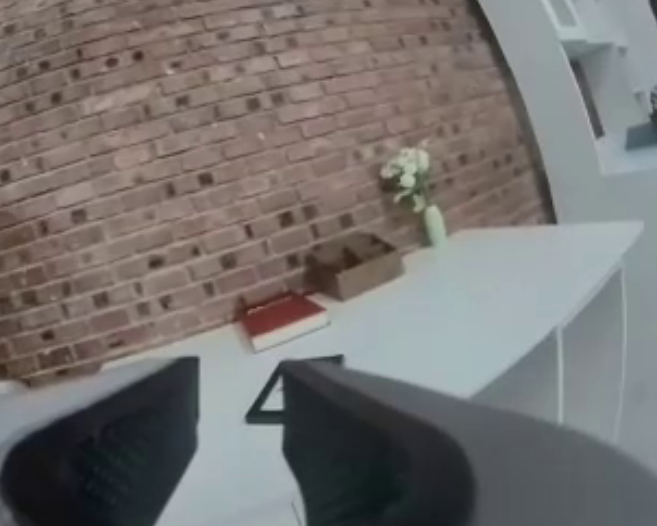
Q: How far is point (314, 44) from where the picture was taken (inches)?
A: Around 35.7 in.
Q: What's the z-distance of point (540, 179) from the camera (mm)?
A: Roughly 1391 mm.
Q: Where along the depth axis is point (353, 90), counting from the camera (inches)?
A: It's roughly 38.3 in from the lens.
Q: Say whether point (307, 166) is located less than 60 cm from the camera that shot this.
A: No
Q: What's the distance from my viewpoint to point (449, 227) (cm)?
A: Roughly 116.4 cm from the viewpoint.
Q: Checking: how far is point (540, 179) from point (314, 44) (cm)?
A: 114.4 cm
